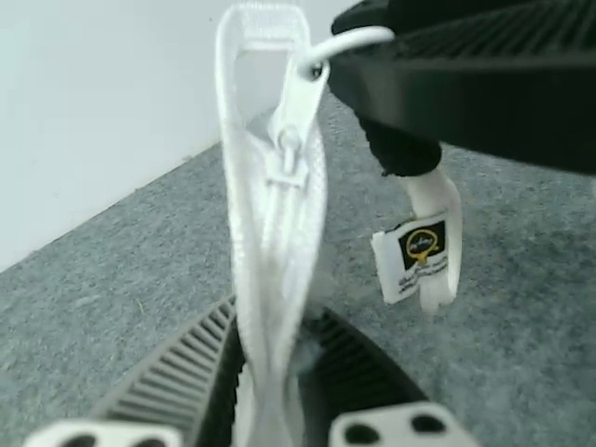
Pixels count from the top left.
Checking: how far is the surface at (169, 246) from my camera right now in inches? Roughly 13.8 in.
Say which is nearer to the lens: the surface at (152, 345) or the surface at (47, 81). The surface at (152, 345).
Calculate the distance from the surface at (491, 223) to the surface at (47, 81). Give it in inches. Roughly 14.9 in.
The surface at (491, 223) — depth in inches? Roughly 11.1 in.
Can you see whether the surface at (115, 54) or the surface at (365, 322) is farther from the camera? The surface at (115, 54).
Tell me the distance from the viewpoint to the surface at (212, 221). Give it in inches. Roughly 14.0 in.
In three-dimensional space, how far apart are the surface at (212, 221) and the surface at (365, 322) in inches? Roughly 6.4 in.
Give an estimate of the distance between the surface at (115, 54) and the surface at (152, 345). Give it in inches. Roughly 10.5 in.
